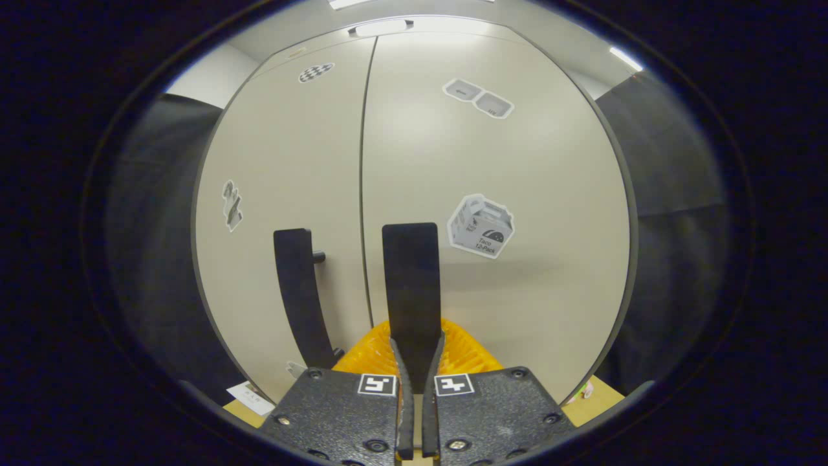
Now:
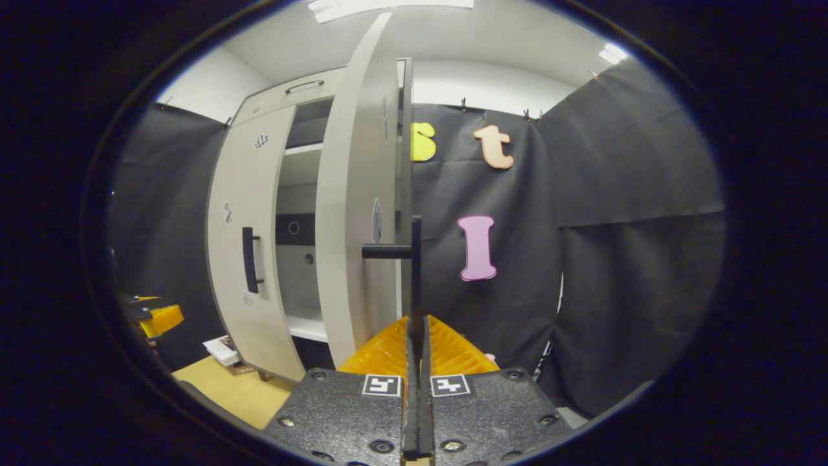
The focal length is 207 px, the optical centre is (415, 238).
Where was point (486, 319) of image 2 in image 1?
hidden
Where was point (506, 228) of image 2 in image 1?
hidden
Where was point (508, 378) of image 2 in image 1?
on the gripper
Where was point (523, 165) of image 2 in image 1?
hidden
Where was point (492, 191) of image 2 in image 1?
hidden
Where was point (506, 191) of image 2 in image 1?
hidden
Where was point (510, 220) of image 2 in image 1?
hidden
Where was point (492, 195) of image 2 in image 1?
hidden
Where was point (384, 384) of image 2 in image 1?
on the gripper
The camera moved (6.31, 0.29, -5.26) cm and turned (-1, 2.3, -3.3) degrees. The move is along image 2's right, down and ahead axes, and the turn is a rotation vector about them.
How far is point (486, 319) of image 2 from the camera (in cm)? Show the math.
In image 1: hidden, so can't triangulate
Depth ~ 82.6 cm
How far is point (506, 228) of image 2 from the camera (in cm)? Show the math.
In image 1: hidden, so can't triangulate
Depth ~ 82.1 cm
